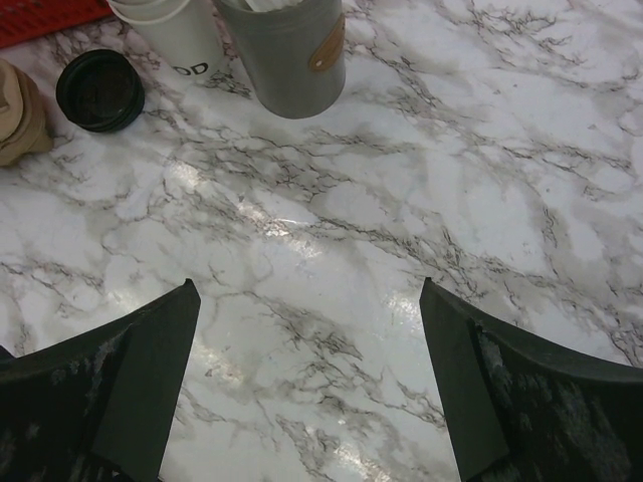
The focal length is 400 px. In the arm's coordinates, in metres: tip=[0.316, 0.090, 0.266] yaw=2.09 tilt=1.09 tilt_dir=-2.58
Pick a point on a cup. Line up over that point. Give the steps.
Cup: pixel (184, 35)
Going straight down, the gripper lands at: (338, 318)
Error right in the image ~ -0.142 m
Error up in the image ~ 0.270 m
Image right, in the arm's axes = (cos(yaw), sin(yaw)) = (cos(2.09), sin(2.09)) = (-0.496, 0.868)
Image up, in the arm's axes = (-sin(yaw), cos(yaw)) = (-0.868, -0.496)
Move = error right * image right + error up * image up = -0.142 * (-0.496, 0.868) + 0.270 * (-0.868, -0.496) = (-0.164, -0.257) m
Target = tip + move = (0.316, 0.090) + (-0.164, -0.257) = (0.152, -0.167) m
Distance to move = sqrt((-0.164)**2 + (-0.257)**2) = 0.305 m
Lined up to begin with (within 0.02 m)? 0.305 >= 0.02, so no
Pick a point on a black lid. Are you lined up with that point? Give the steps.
Black lid: pixel (98, 87)
Going straight down, the gripper lands at: (338, 318)
Error right in the image ~ -0.270 m
Error up in the image ~ 0.263 m
Image right, in the arm's axes = (cos(yaw), sin(yaw)) = (cos(2.09), sin(2.09)) = (-0.496, 0.868)
Image up, in the arm's axes = (-sin(yaw), cos(yaw)) = (-0.868, -0.496)
Move = error right * image right + error up * image up = -0.270 * (-0.496, 0.868) + 0.263 * (-0.868, -0.496) = (-0.094, -0.365) m
Target = tip + move = (0.316, 0.090) + (-0.094, -0.365) = (0.222, -0.275) m
Distance to move = sqrt((-0.094)**2 + (-0.365)**2) = 0.377 m
Lined up (within 0.02 m)? 0.377 >= 0.02, so no
